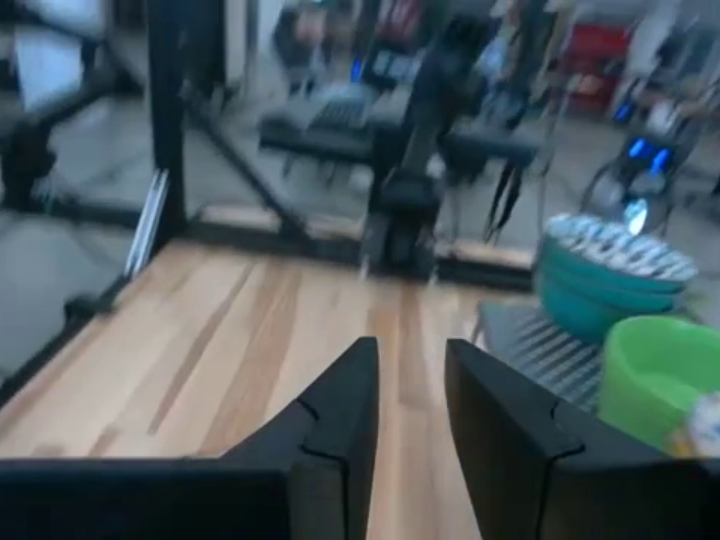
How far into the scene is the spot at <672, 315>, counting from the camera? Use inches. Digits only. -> 14.2
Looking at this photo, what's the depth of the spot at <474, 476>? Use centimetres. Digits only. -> 8.5
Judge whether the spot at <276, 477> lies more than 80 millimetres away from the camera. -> No.
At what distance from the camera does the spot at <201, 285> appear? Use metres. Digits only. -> 0.668
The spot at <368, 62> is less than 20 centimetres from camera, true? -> No.
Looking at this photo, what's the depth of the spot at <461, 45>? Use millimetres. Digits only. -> 521
